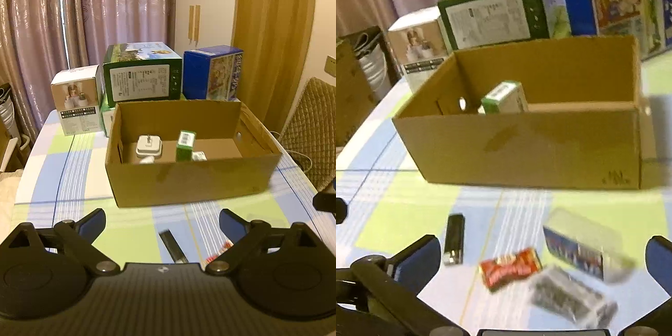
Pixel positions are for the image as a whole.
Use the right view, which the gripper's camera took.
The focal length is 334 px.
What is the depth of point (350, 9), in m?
1.628
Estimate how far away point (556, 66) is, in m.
0.565
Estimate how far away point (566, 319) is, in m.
0.315
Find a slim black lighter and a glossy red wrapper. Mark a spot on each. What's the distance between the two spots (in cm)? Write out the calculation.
Slim black lighter: pixel (454, 238), depth ≈ 41.7 cm
Glossy red wrapper: pixel (510, 267), depth ≈ 36.0 cm
Gap across the image ≈ 8.2 cm
Depth gap = 41.7 - 36.0 = 5.7 cm
Straight-line distance = √(gap across the image² + depth gap²) = √(8.2² + 5.7²) = 10.0 cm
